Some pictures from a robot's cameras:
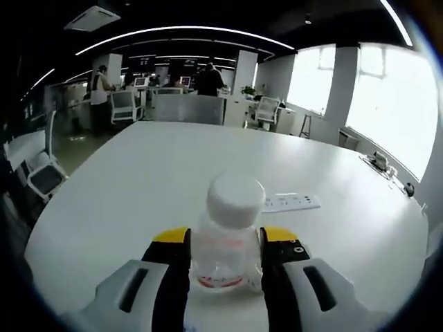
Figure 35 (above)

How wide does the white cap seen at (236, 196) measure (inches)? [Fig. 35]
1 inch
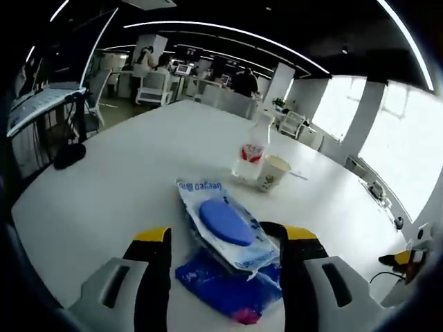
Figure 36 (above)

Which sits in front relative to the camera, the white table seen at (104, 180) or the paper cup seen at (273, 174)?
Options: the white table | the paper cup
the white table
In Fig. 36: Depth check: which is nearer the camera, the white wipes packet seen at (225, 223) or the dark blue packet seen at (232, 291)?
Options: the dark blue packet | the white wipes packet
the dark blue packet
